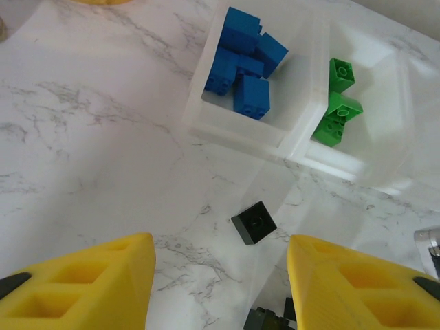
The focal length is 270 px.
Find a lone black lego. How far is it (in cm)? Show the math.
Location: (254, 223)
Edge pixels: (239, 233), (269, 215)
Span in pixels = √((269 − 239)² + (233 − 215)²) = 35 px
Physical span ≈ 3.6 cm
Distance = focal length × physical span ÷ span in pixels = 270 × 3.6 ÷ 35 = 27.8 cm
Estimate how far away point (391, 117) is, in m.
0.317
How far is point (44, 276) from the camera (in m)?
0.064
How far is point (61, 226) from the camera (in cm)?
22.7
